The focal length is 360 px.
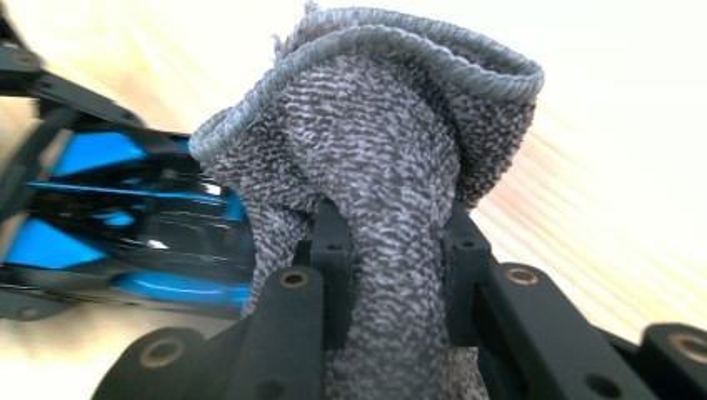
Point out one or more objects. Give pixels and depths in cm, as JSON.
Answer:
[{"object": "grey knitted cloth", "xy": [376, 167], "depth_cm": 7.6}, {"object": "car", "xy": [134, 225], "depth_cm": 11.8}]

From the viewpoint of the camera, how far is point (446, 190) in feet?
0.264

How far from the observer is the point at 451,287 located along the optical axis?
2.87 inches

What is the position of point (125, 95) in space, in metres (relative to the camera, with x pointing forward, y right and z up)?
(0.181, -0.114, 0.052)

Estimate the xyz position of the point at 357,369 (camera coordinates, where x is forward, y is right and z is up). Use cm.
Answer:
(6.9, 0.1, -3.2)

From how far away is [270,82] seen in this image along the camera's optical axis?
78mm

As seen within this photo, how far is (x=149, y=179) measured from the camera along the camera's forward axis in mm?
127

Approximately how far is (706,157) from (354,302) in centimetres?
17.1

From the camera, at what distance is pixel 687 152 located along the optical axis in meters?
0.152

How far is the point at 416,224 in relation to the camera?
73 mm

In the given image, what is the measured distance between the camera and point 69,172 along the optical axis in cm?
12.9

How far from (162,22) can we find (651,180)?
25.4cm

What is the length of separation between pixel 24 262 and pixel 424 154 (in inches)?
5.04

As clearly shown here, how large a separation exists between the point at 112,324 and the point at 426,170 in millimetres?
129

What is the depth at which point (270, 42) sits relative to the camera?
0.192 meters

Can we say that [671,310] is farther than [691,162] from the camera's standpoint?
No

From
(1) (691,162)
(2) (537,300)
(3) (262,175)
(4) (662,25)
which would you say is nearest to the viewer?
(2) (537,300)

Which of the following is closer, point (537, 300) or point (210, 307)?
point (537, 300)
